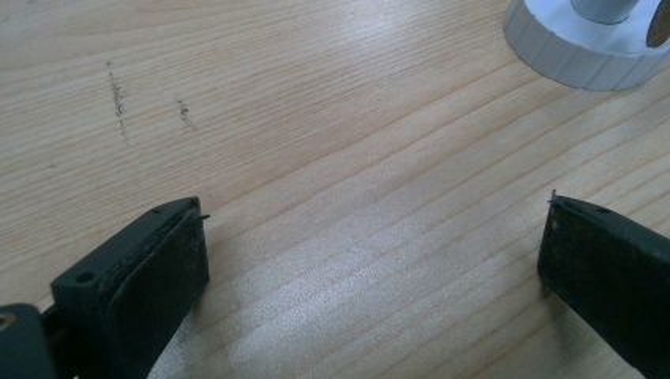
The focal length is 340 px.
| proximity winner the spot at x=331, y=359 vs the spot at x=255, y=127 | the spot at x=331, y=359 |
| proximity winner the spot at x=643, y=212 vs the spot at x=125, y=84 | the spot at x=643, y=212 |
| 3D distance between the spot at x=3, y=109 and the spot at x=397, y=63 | 143 millimetres |
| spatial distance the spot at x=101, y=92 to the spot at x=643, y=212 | 184 millimetres |
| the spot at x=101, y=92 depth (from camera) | 125 millimetres |
